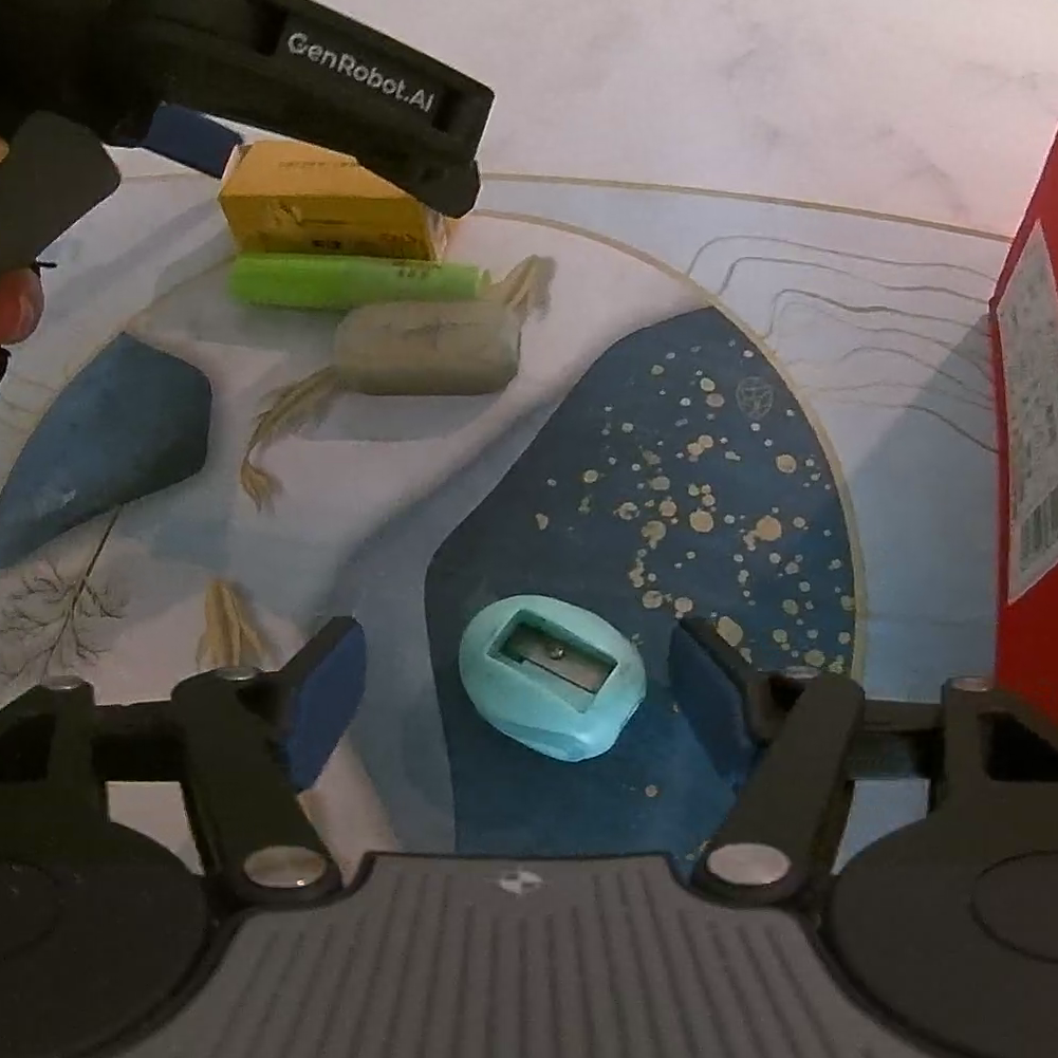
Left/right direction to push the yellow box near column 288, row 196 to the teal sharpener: right.
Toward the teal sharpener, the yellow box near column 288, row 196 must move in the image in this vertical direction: down.
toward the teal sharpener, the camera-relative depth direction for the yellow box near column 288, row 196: closer
